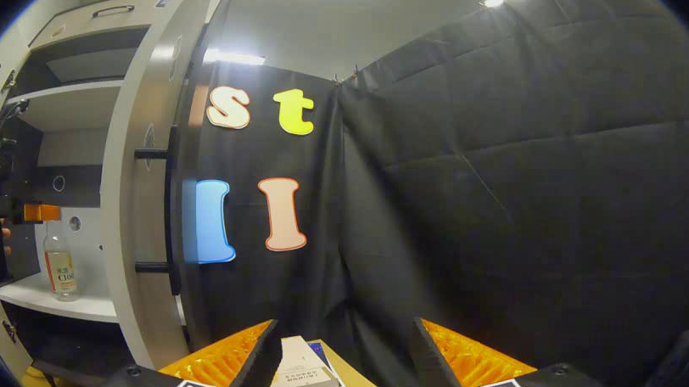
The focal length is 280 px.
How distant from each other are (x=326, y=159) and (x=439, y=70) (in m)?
0.664

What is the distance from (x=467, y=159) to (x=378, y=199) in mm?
386

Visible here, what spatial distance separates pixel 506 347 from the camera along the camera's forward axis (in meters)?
0.539

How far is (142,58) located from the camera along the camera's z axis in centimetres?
13.8

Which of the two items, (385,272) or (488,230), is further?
(385,272)

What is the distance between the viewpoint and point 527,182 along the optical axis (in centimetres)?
57.7

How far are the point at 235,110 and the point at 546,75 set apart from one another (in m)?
1.135

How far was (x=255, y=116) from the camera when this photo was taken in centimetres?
107.7

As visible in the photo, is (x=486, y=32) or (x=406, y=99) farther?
(x=406, y=99)

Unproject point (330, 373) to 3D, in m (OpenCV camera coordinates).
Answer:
(-0.031, 0.467, 0.487)

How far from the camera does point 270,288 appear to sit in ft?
2.968

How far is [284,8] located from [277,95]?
4.010 feet

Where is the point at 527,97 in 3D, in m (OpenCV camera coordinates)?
(0.508, -0.313, 0.579)

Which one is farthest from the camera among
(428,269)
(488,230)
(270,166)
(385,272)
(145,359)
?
(270,166)

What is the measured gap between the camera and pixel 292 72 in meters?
1.268

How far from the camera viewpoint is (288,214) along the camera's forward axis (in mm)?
1039

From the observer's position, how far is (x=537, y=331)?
0.484 meters

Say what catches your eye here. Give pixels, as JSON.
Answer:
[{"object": "bottle", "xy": [58, 263]}]
